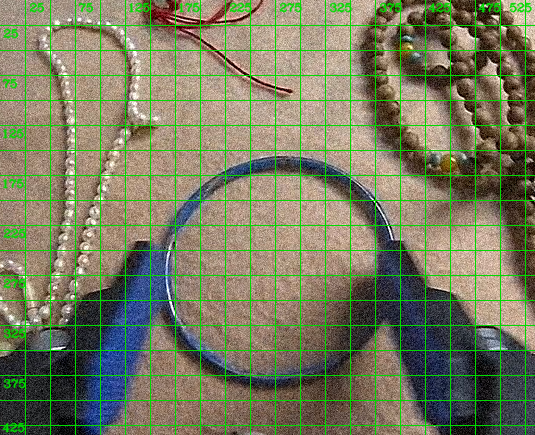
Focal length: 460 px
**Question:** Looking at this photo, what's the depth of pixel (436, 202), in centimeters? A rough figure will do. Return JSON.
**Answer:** {"value_cm": 14}

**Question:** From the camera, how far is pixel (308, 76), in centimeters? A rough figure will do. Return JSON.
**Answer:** {"value_cm": 16}

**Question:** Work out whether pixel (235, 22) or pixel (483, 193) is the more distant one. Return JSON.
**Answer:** {"value": "pixel (235, 22)"}

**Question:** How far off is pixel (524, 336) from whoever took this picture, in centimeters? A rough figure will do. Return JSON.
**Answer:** {"value_cm": 12}

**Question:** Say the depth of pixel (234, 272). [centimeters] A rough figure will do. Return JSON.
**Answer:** {"value_cm": 14}

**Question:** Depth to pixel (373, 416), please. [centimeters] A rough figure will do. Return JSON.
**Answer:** {"value_cm": 12}

